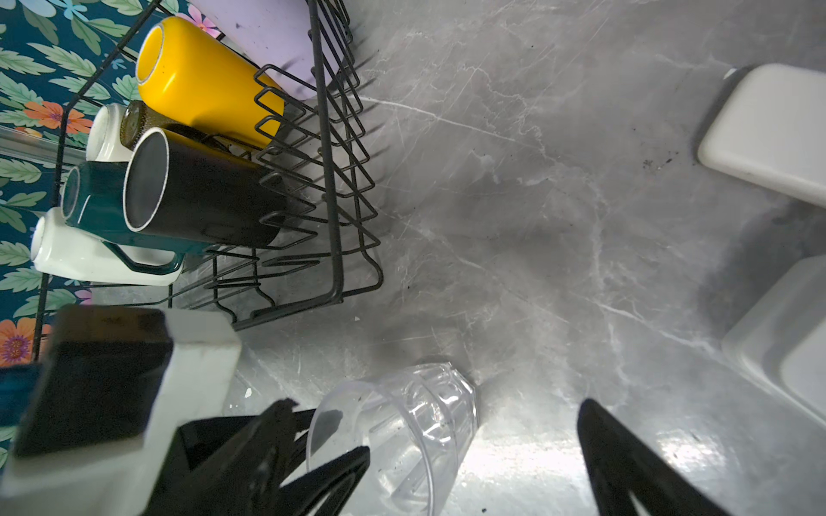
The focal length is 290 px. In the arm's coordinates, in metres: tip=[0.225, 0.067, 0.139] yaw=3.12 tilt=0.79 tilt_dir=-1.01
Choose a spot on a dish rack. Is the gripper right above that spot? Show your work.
Dish rack: pixel (328, 155)
Spot straight below the gripper: (517, 353)
Offset right in the image: about -0.066 m
Offset up in the image: about 0.106 m
Image right, in the arm's axes = (cos(yaw), sin(yaw)) = (cos(3.12), sin(3.12)) = (-1.000, 0.022)
Image up, in the arm's axes = (-sin(yaw), cos(yaw)) = (-0.022, -1.000)
Move = offset right * image right + offset up * image up = -0.066 * (-1.000, 0.022) + 0.106 * (-0.022, -1.000) = (0.064, -0.107) m
New position = tip + move = (0.225, 0.067) + (0.064, -0.107) = (0.289, -0.040) m
Length of the move = sqrt(0.064^2 + (-0.107)^2) = 0.125 m
Lined up (within 0.02 m)? 0.125 >= 0.02, so no
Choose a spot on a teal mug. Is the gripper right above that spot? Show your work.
Teal mug: pixel (93, 192)
Spot straight below the gripper: (517, 353)
Offset right in the image: about -0.324 m
Offset up in the image: about 0.123 m
Image right, in the arm's axes = (cos(yaw), sin(yaw)) = (cos(3.12), sin(3.12)) = (-1.000, 0.022)
Image up, in the arm's axes = (-sin(yaw), cos(yaw)) = (-0.022, -1.000)
Move = offset right * image right + offset up * image up = -0.324 * (-1.000, 0.022) + 0.123 * (-0.022, -1.000) = (0.321, -0.130) m
New position = tip + move = (0.225, 0.067) + (0.321, -0.130) = (0.546, -0.063) m
Length of the move = sqrt(0.321^2 + (-0.130)^2) = 0.346 m
Lined up (within 0.02 m)? 0.346 >= 0.02, so no
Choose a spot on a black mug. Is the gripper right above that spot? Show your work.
Black mug: pixel (193, 192)
Spot straight below the gripper: (517, 353)
Offset right in the image: about -0.214 m
Offset up in the image: about 0.112 m
Image right, in the arm's axes = (cos(yaw), sin(yaw)) = (cos(3.12), sin(3.12)) = (-1.000, 0.022)
Image up, in the arm's axes = (-sin(yaw), cos(yaw)) = (-0.022, -1.000)
Move = offset right * image right + offset up * image up = -0.214 * (-1.000, 0.022) + 0.112 * (-0.022, -1.000) = (0.212, -0.117) m
New position = tip + move = (0.225, 0.067) + (0.212, -0.117) = (0.437, -0.050) m
Length of the move = sqrt(0.212^2 + (-0.117)^2) = 0.242 m
Lined up (within 0.02 m)? 0.242 >= 0.02, so no
